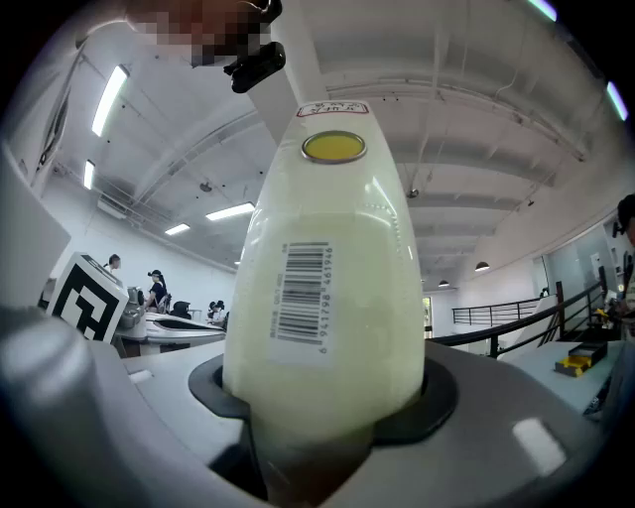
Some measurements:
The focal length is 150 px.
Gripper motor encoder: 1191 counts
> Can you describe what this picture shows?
A fisheye view of a pale package with a printed label held upright close to the camera, in a large white room with strip lights, railings and a few people in the background.
> Depth of the spot at pixel 382,301 from the viewer (centimeters)?
6 centimeters.
> Which has the larger depth value, the spot at pixel 243,166 or the spot at pixel 405,151?
The spot at pixel 243,166.
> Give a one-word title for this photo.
Packaging
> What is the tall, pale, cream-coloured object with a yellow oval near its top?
A plastic pouch or bottle
> How far from the camera would you say the barcode at 301,293 is (centimeters)?
7 centimeters.
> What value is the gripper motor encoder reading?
The gripper motor encoder reads 1191 counts.
> What's the straight distance from the spot at pixel 342,293 over to the barcode at 301,293 (centimeters)?
2 centimeters.
